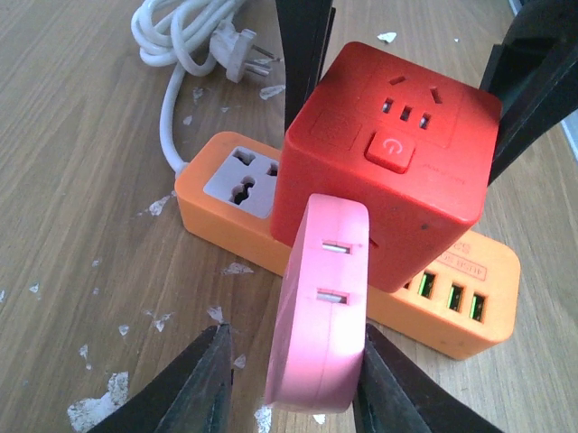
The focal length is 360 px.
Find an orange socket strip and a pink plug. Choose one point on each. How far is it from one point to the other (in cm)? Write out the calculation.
Orange socket strip: at (456, 307), depth ≈ 14.7 cm
Pink plug: at (316, 358), depth ≈ 7.8 cm
Gap across the image ≈ 6.4 cm
Depth gap = 14.7 - 7.8 = 6.9 cm
Distance = √(gap across the image² + depth gap²) = √(6.4² + 6.9²) = 9.4 cm
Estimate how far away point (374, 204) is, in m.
0.100
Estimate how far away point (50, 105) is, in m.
0.231
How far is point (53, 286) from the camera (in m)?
0.170
